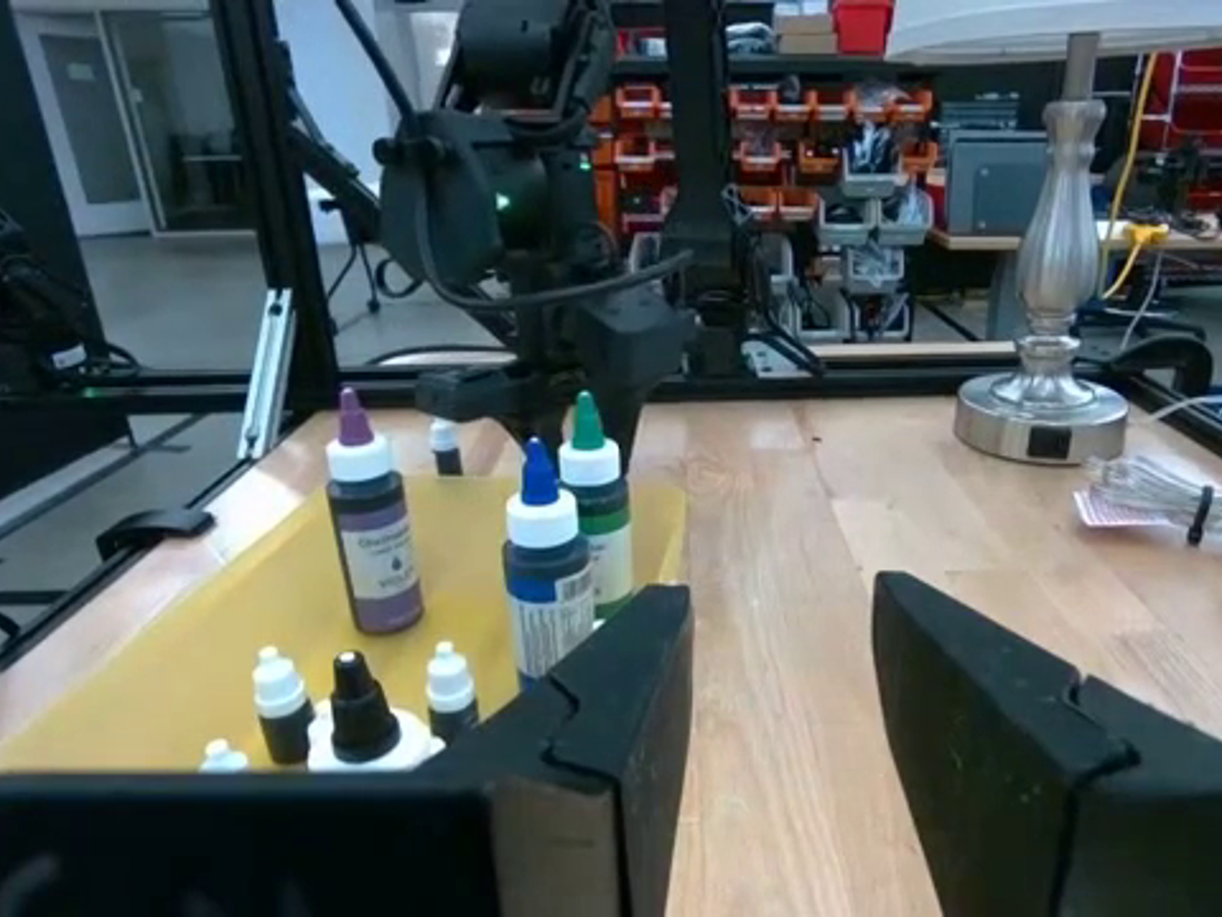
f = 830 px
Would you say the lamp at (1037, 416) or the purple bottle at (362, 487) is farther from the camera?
It would be the lamp.
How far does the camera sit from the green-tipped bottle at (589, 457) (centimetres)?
36.0 centimetres from the camera.
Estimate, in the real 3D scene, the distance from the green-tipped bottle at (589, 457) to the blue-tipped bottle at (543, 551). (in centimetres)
It's about 6.0 centimetres.
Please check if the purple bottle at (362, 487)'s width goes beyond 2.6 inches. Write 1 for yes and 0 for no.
0
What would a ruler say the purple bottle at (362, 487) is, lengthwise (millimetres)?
117 millimetres, roughly.
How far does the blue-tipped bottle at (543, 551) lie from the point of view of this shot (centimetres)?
That's 31.3 centimetres.
